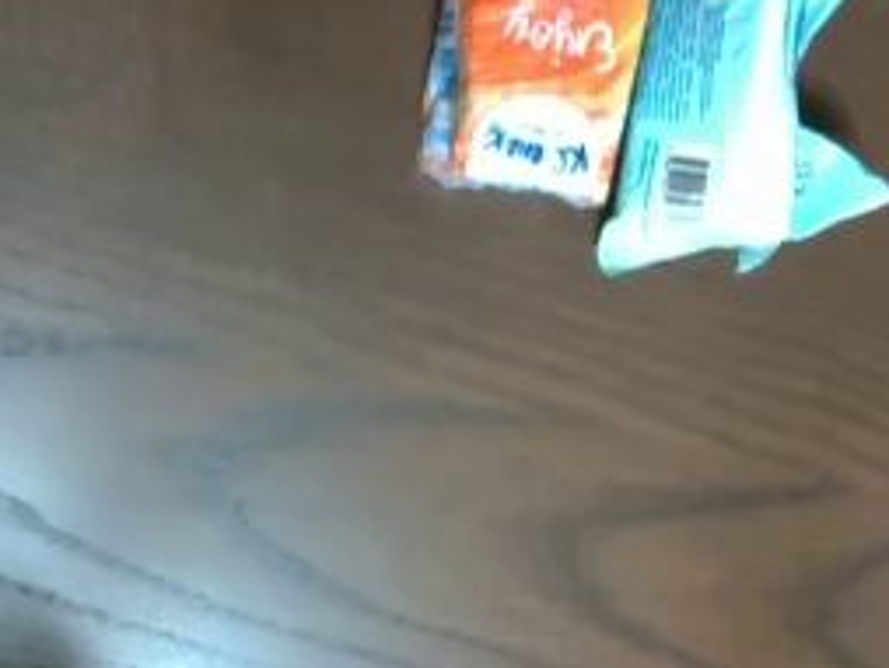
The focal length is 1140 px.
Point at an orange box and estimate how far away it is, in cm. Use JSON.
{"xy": [540, 15], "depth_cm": 29.7}
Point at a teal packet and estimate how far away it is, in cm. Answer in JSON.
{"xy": [736, 180], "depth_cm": 31.4}
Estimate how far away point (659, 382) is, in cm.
35.9
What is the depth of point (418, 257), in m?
0.335
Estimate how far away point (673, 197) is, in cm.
32.0
